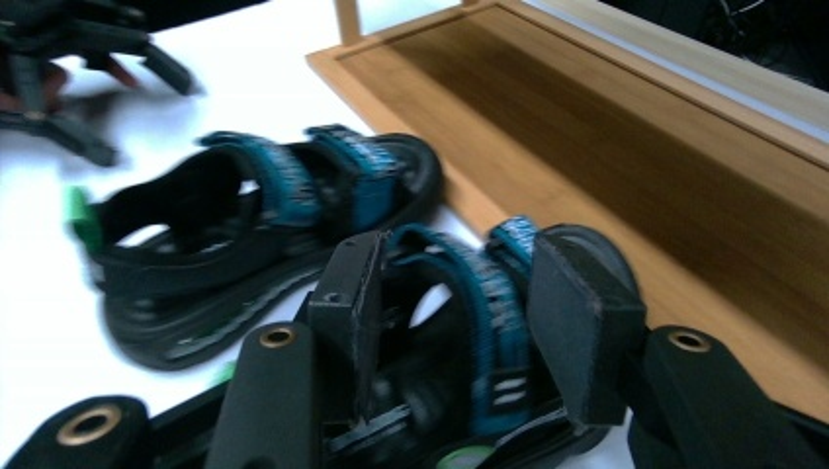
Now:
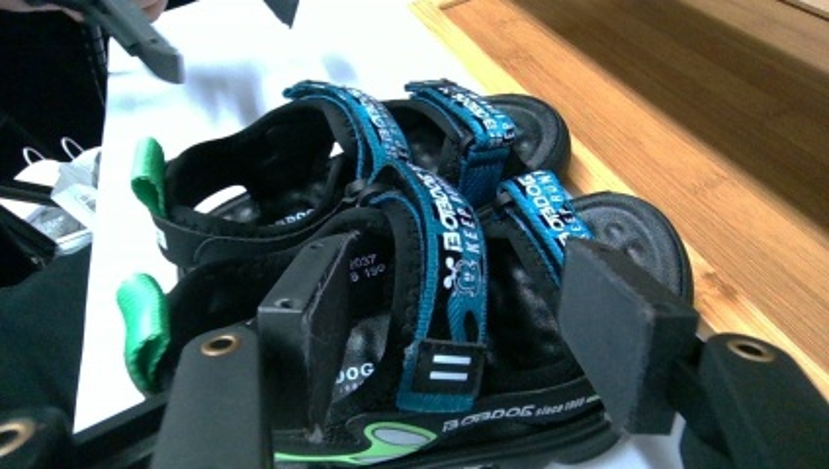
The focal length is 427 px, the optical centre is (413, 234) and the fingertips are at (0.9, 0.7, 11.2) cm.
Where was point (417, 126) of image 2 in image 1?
[319, 163]
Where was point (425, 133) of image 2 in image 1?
[324, 169]
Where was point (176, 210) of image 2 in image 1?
[111, 246]
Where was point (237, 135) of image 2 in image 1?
[159, 180]
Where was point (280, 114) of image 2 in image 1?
[195, 160]
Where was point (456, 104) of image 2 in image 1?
[345, 145]
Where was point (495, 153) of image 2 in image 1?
[382, 182]
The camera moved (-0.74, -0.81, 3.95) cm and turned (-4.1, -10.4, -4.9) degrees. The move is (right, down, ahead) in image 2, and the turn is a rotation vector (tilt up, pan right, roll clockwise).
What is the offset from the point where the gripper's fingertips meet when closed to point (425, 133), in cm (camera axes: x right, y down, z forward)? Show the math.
In image 1: (324, 169)
Lens distortion: small
Without the rotation = (324, 169) rotated by (4.1, 10.4, 4.9) degrees = (409, 135)
Parallax in x = 409 - 425 = -16 px
Pixels from centre = 409 - 413 = -4 px
Depth = (focal length · move right - pixels from centre · move ahead) / parallax = (427 · (-0.74) - (-4) · 3.95) / (-16) = (-315.98 - (-15.8)) / (-16) = -300.18 / (-16) = 18.8 cm
Right of the camera = (x - centre x) · depth / focal length = (425 - 413) · 18.8 / 427 = 0.5 cm
Down from the camera = (y - centre y) · depth / focal length = (133 - 234) · 18.8 / 427 = -4.4 cm
Offset = (right, down, depth) - fingertips = (0.5, -4.4, 18.8) - (0.9, 0.7, 11.2) = (-0.4, -5.1, 7.6) cm
If I closed now, would that point be between the fingertips? no
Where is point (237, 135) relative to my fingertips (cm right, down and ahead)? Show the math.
In image 1: (159, 180)
Lens distortion: small, but the shift is too small to rely on once the turn is undone
Depth ≈ 17.4 cm
Right of the camera = (x - centre x) · depth / focal length = (237 - 413) · 17.4 / 427 = -7.2 cm
Down from the camera = (y - centre y) · depth / focal length = (135 - 234) · 17.4 / 427 = -4.0 cm
Offset = (right, down, depth) - fingertips = (-7.2, -4.0, 17.4) - (0.9, 0.7, 11.2) = (-8.1, -4.7, 6.2) cm
If I closed now, would that point be between the fingertips? no
